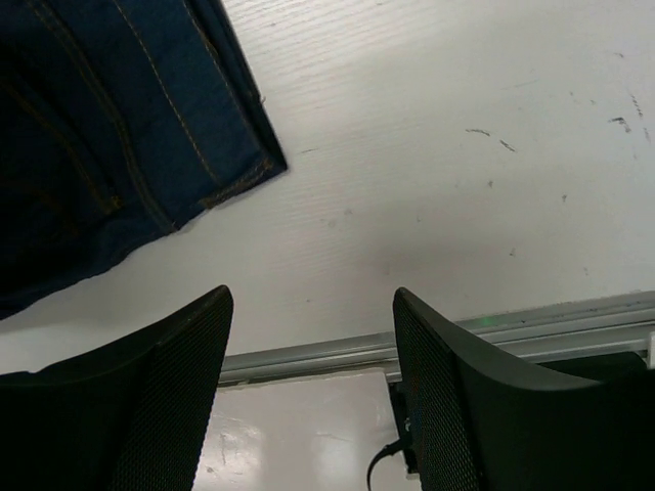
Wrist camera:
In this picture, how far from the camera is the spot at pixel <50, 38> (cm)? 25.6cm
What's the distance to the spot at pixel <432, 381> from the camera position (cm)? 9.6cm
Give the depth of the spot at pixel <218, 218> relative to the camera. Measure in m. 0.303m
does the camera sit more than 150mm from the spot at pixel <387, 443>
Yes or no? Yes
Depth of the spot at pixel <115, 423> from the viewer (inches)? 2.8in
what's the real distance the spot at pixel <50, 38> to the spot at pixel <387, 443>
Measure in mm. 409mm
